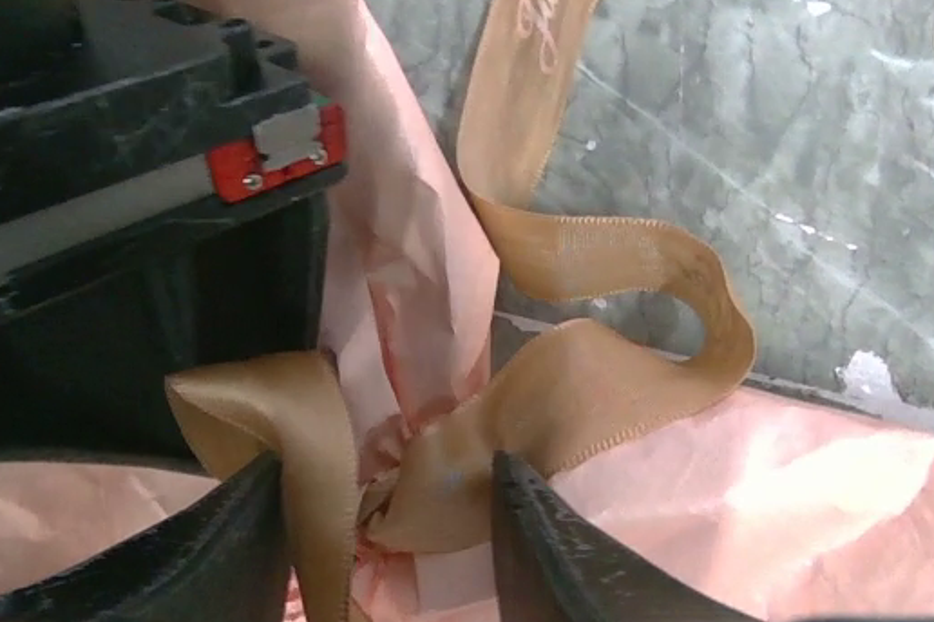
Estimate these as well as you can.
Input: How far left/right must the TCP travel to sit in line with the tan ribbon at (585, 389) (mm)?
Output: Right: 37 millimetres
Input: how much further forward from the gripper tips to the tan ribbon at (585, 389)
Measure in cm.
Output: 1.5 centimetres
